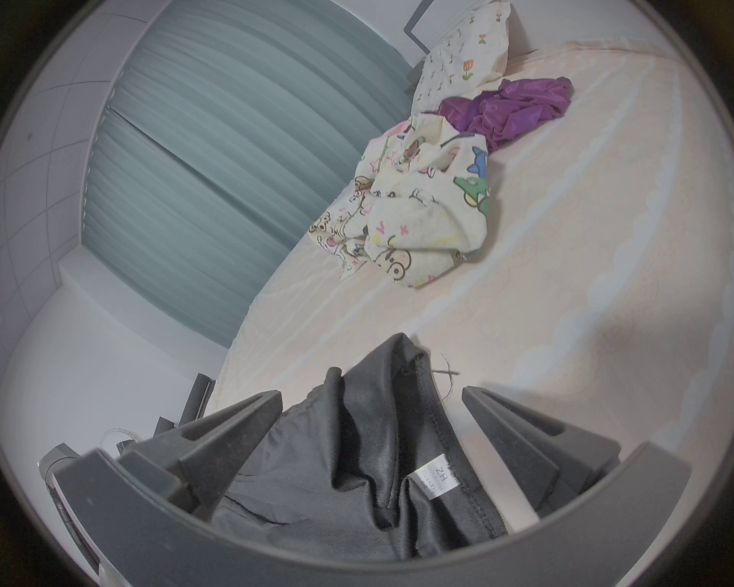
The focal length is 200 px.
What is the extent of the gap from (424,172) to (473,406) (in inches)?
7.04

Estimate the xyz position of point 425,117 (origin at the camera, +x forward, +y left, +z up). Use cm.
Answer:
(18.6, -7.2, 21.5)

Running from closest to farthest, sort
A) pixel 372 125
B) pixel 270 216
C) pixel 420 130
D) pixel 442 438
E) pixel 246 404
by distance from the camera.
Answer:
pixel 246 404 → pixel 442 438 → pixel 420 130 → pixel 372 125 → pixel 270 216

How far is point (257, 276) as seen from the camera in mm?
1647

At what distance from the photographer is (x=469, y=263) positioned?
146 mm

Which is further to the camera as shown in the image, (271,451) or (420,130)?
(420,130)

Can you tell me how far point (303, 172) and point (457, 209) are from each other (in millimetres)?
1439

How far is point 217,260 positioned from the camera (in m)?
1.49

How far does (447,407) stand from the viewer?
0.337 ft

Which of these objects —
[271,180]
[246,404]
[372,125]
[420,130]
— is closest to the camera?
[246,404]

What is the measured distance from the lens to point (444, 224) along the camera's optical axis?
0.12 metres

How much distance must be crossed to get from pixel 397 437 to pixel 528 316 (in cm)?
10.1

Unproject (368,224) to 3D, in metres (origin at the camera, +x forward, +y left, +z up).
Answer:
(0.174, -0.002, 0.063)

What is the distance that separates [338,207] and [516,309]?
11.04 inches

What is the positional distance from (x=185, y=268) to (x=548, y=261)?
2.26 metres

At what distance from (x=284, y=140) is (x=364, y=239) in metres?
1.39

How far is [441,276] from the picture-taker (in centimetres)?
16.1

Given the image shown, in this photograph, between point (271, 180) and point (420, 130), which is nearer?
point (420, 130)

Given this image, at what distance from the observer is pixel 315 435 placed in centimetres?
14.3

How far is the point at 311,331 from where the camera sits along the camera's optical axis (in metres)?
0.30

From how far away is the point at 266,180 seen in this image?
1.21 m

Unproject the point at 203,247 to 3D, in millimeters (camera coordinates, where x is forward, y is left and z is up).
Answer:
(1390, 1408, 406)

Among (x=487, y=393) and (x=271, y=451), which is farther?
(x=271, y=451)
